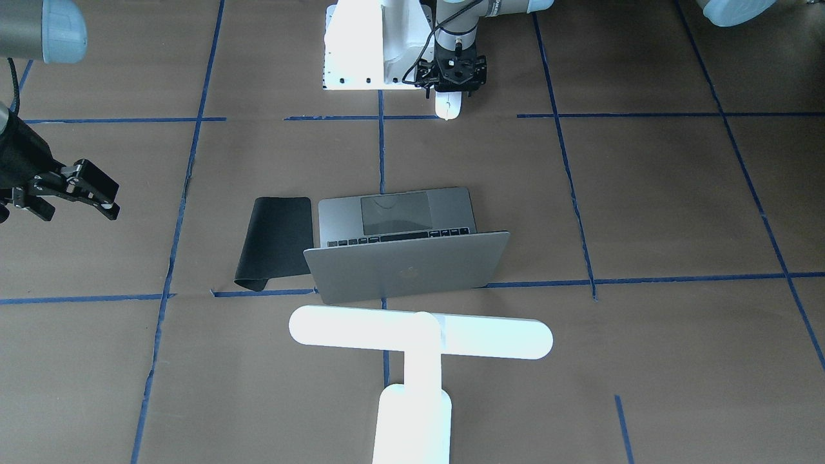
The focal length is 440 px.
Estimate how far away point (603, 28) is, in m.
1.141
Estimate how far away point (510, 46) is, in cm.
111.0
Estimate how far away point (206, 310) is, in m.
0.808
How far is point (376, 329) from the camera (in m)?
0.465
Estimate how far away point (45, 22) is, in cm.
49.9
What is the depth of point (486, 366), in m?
0.785
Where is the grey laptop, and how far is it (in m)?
(416, 245), 0.656 m
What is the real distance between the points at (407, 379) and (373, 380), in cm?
35.6
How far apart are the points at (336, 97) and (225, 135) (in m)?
0.256
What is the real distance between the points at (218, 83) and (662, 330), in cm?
106.5
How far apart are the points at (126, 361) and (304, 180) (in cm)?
45.5
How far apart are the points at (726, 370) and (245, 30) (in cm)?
125.7
